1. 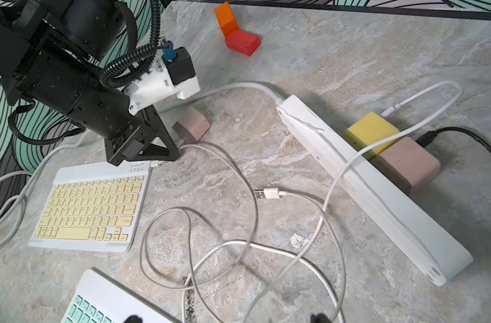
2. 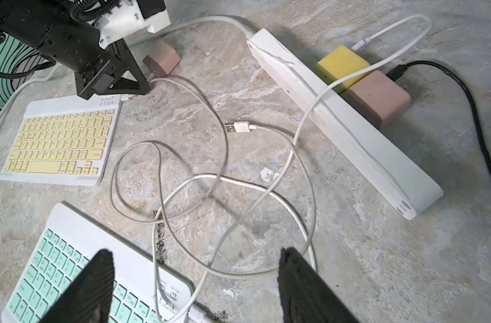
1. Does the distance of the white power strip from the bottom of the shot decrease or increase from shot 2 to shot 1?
Decrease.
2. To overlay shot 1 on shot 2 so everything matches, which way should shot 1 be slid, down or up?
Up.
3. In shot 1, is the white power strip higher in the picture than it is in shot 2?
No.
